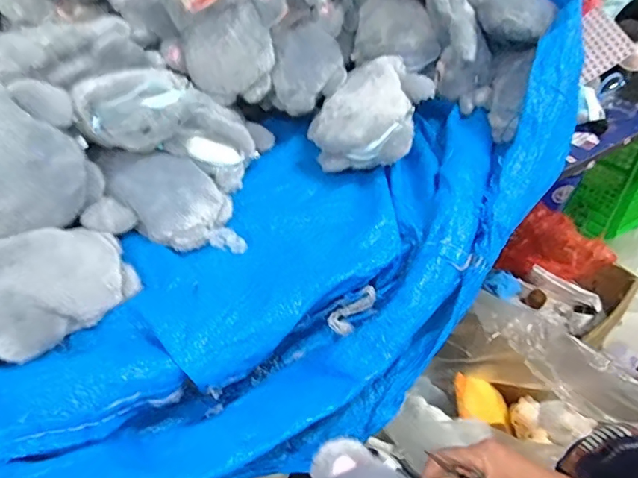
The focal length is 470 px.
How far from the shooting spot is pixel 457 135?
23.45 inches

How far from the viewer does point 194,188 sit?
508 mm

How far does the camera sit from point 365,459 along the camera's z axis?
1.191ft

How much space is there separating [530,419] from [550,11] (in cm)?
61.6

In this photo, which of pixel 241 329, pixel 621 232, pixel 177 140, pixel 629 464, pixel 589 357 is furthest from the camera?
pixel 621 232

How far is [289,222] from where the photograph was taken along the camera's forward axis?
53.4 centimetres

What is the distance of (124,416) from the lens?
0.380 meters

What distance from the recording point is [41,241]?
431 mm

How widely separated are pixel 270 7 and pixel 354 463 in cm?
52.3

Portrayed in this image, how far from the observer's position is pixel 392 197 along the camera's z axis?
0.528 m

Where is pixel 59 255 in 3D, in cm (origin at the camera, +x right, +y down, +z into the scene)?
(-23.7, 1.6, 42.6)

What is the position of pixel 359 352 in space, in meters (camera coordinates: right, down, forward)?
(0.036, 0.103, 0.420)

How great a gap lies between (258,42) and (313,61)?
0.243ft

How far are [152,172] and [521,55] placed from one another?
0.491 metres

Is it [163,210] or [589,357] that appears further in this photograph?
[589,357]

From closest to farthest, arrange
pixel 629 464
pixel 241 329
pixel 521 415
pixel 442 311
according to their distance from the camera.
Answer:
pixel 629 464 → pixel 241 329 → pixel 442 311 → pixel 521 415

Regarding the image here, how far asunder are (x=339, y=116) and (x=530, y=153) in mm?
217

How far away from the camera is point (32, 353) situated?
36.8 centimetres

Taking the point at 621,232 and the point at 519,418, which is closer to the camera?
the point at 519,418

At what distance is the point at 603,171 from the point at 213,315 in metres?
1.107

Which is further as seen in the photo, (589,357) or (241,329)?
(589,357)

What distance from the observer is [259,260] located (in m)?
0.482

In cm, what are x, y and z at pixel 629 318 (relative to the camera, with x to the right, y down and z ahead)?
(70.4, 18.3, 106.7)
